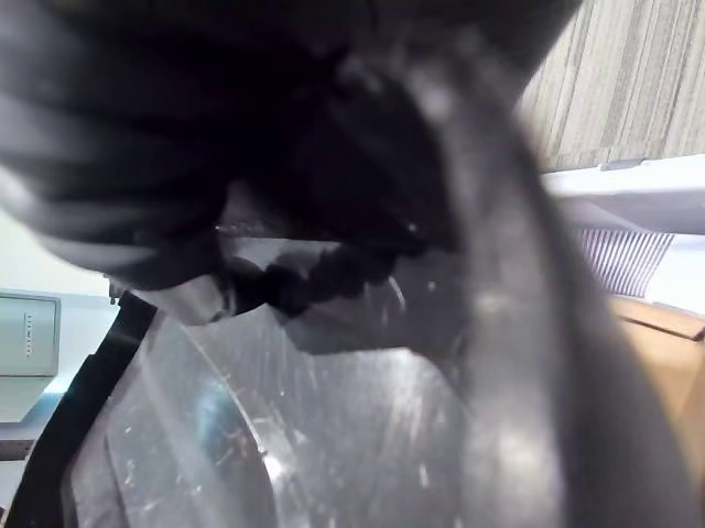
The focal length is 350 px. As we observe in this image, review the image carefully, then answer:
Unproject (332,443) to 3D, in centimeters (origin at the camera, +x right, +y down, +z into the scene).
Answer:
(0.0, 4.2, 9.1)

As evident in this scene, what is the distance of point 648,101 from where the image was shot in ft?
2.403

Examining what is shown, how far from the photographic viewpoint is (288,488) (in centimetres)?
9.4

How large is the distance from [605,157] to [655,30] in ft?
0.888

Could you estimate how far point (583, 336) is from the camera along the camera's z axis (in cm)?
7.2

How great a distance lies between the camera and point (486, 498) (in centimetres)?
6.6

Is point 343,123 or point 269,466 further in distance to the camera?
point 269,466

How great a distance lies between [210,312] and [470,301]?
6.4cm

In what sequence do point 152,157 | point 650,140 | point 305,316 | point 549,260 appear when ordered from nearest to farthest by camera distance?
point 152,157, point 549,260, point 305,316, point 650,140

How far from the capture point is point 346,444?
88mm

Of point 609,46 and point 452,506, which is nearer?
point 452,506

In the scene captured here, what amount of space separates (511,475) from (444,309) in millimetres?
36

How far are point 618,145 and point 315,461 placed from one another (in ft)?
3.286

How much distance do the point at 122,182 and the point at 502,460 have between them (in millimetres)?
83

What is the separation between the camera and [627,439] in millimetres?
63

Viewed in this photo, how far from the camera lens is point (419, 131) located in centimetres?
8.2

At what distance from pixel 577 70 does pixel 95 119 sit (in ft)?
3.840

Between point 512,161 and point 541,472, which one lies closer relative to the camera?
point 541,472

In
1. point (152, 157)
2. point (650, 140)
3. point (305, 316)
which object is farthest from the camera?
point (650, 140)

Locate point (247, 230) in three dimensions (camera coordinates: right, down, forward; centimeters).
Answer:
(-2.7, -1.6, 11.1)

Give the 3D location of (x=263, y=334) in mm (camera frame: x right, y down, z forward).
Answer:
(-24, 18, 118)

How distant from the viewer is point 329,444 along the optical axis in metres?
0.091

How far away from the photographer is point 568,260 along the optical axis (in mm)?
82
